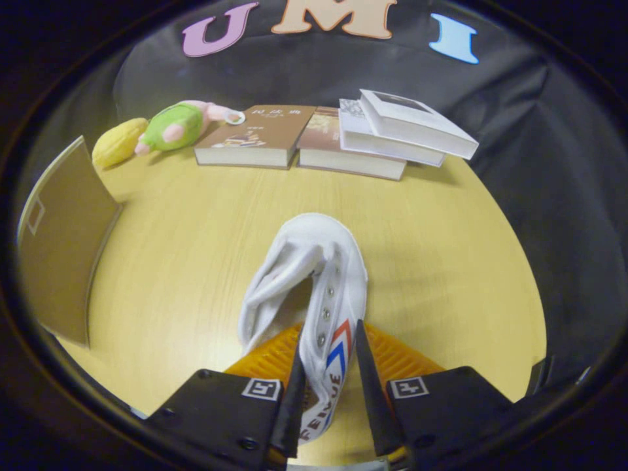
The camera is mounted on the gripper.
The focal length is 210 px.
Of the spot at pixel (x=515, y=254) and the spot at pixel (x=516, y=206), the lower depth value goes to the spot at pixel (x=515, y=254).
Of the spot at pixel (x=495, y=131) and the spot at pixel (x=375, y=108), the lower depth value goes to the spot at pixel (x=375, y=108).
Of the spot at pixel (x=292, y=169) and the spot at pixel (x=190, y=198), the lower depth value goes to the spot at pixel (x=190, y=198).
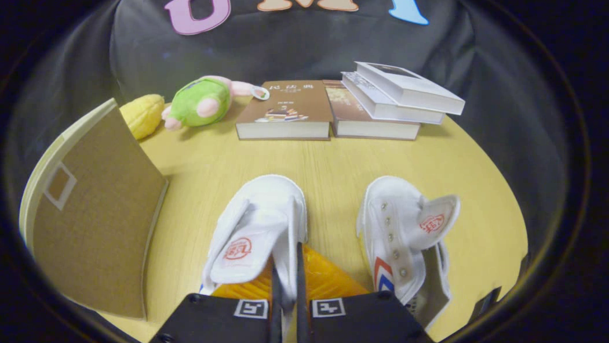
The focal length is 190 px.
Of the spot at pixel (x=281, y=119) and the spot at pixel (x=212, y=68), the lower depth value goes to the spot at pixel (x=281, y=119).
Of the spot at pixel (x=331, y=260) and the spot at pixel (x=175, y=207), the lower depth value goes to the spot at pixel (x=331, y=260).
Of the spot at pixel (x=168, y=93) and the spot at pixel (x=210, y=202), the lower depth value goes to the spot at pixel (x=210, y=202).
